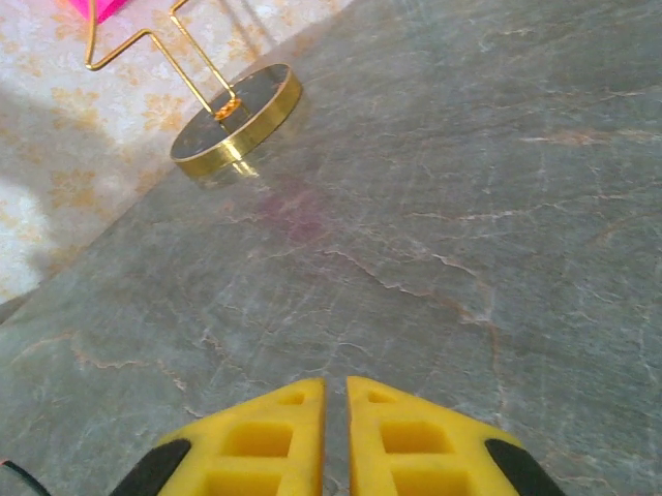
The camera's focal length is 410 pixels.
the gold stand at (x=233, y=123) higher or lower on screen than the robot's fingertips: Higher
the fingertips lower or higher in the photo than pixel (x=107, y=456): Higher
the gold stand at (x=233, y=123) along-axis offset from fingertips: 321 millimetres
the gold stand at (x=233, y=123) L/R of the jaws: Left
